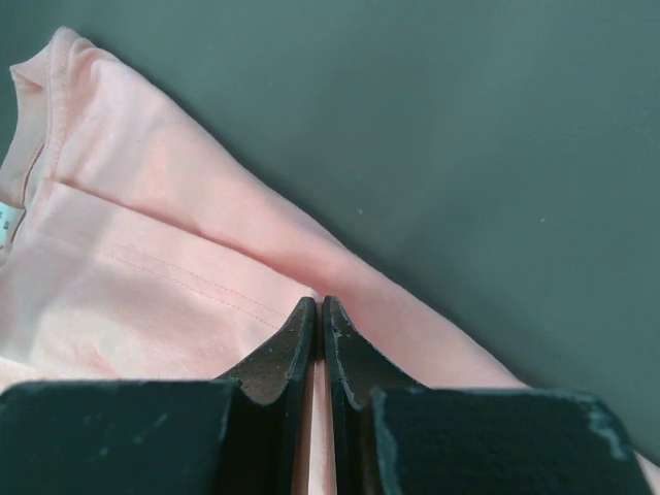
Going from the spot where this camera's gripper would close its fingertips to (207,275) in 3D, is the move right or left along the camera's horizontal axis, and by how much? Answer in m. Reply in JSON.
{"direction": "left", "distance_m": 0.053}

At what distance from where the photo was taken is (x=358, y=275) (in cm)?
17.0

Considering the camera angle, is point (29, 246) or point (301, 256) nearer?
point (301, 256)

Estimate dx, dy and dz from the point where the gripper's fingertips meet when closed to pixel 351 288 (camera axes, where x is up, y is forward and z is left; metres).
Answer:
(0.004, 0.022, -0.013)

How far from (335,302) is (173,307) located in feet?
0.307

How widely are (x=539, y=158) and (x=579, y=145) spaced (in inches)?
0.61

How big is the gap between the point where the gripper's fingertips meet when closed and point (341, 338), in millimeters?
47

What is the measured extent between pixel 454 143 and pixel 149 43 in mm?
167

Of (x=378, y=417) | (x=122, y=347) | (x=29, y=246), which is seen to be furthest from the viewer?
(x=29, y=246)

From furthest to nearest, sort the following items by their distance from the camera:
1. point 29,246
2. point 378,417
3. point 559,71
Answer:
point 29,246 → point 559,71 → point 378,417

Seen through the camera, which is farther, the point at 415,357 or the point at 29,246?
the point at 29,246

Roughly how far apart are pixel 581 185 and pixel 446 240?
0.058m

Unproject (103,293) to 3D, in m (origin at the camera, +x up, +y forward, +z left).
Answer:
(-0.021, 0.198, 0.112)

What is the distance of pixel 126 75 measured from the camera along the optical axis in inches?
8.20

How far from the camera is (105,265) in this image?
0.668ft

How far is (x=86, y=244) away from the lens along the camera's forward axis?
20.8cm

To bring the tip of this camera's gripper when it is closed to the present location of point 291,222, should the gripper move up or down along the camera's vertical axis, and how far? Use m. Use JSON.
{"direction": "up", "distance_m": 0.033}

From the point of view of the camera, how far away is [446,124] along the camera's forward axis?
0.575 feet

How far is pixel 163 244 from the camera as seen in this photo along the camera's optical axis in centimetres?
19.7

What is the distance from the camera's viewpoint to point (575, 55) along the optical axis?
163 millimetres

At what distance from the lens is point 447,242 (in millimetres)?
174

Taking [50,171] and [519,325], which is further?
[50,171]

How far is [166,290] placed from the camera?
0.635 ft

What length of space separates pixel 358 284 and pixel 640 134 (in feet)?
0.416

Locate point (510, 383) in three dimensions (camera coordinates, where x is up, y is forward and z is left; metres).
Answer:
(-0.052, 0.159, -0.072)

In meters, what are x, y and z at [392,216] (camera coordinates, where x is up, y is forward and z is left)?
(0.016, 0.180, -0.028)

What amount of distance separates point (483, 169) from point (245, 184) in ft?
0.344
